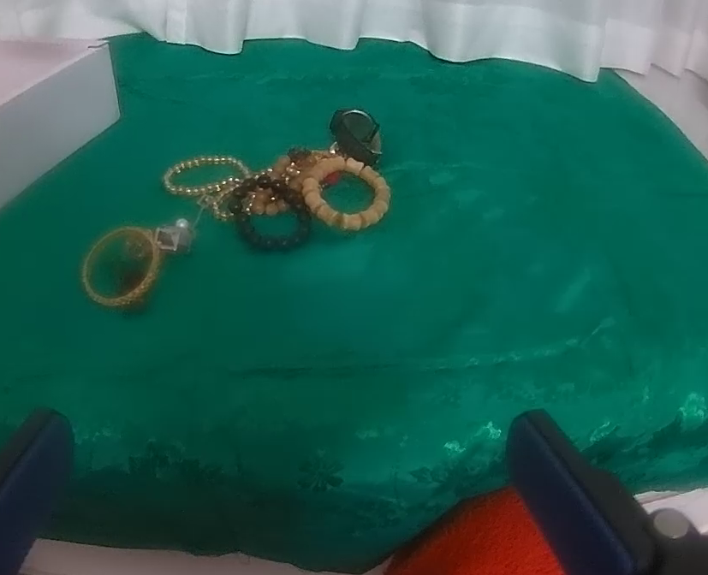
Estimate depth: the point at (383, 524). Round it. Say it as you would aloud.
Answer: thirteen inches
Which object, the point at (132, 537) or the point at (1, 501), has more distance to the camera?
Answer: the point at (132, 537)
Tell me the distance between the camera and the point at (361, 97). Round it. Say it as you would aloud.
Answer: twenty-five inches
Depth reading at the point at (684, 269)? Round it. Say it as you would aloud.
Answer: seventeen inches
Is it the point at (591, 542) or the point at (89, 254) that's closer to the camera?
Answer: the point at (591, 542)
